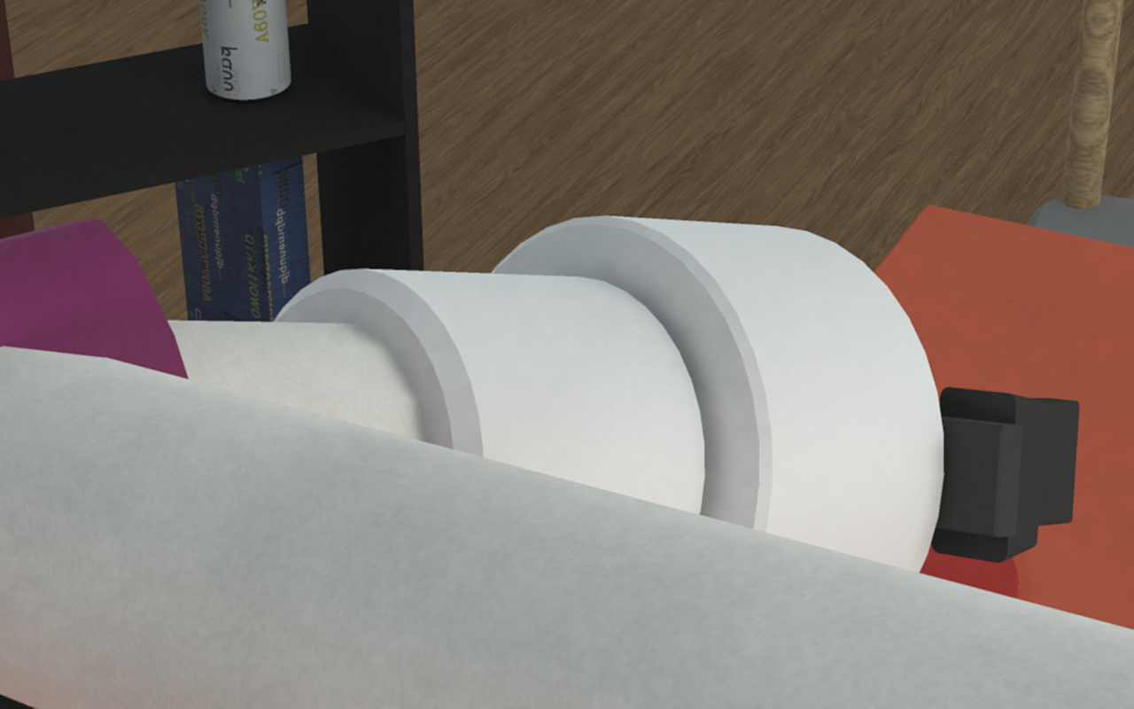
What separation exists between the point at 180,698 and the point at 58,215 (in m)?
2.57

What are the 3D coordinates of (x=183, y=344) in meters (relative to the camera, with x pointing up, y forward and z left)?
(0.001, 0.338, 0.053)

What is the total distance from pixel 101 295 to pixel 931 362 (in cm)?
55.5

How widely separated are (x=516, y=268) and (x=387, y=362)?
0.214ft

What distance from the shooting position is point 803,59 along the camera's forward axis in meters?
3.13

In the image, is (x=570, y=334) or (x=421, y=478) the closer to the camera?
(x=421, y=478)

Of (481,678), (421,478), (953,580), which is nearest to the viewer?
(481,678)

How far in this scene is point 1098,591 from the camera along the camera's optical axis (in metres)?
0.72

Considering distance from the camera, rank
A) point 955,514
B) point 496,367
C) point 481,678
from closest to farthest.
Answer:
point 481,678
point 496,367
point 955,514

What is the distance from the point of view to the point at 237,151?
4.848ft

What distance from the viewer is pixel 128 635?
267 millimetres

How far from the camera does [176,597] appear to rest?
0.26 metres

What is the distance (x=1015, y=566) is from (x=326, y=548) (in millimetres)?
502

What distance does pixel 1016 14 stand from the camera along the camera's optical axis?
3.25 meters

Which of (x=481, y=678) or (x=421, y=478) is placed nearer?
(x=481, y=678)

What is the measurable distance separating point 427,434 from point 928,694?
6.09 inches

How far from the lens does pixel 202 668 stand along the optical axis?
0.852ft

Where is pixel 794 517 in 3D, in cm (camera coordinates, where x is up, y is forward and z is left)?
(-2.5, 38.5, -3.6)

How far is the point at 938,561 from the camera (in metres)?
0.73

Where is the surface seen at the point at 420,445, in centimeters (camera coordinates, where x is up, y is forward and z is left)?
(-1.0, 27.2, 1.6)

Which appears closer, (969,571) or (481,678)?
(481,678)

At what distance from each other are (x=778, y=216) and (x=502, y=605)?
2.54m

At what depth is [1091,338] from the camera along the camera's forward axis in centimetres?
85.0
